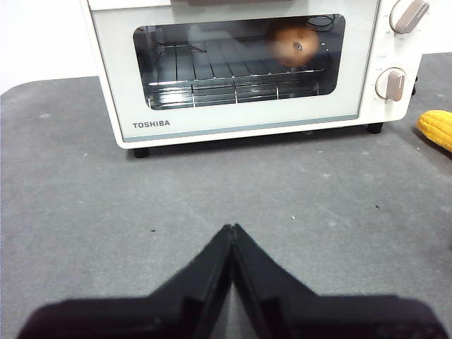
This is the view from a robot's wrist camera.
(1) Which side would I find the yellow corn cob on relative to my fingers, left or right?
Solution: right
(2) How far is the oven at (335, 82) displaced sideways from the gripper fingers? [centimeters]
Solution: right 12.0 centimeters
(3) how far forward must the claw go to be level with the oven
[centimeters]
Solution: 28.4 centimeters
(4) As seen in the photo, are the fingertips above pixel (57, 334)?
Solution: yes
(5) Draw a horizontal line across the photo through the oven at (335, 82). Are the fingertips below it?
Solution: yes
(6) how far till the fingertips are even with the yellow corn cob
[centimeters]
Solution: 29.2 centimeters
